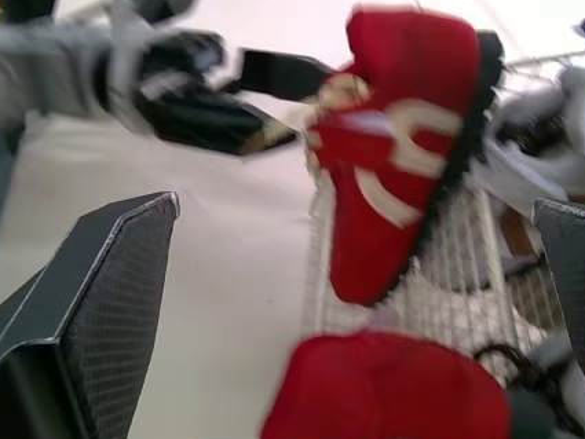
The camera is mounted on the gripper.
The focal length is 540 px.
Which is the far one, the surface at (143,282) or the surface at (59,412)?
The surface at (143,282) is the farther one.
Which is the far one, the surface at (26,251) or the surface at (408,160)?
The surface at (26,251) is the farther one.
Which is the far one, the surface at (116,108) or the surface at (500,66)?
The surface at (116,108) is the farther one.
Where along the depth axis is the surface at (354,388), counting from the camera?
About 115mm.
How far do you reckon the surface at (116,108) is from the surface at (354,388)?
approx 245mm
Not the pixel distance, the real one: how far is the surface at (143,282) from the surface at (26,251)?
I get 290mm.
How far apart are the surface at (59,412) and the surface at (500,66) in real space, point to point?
Looks like 205mm.
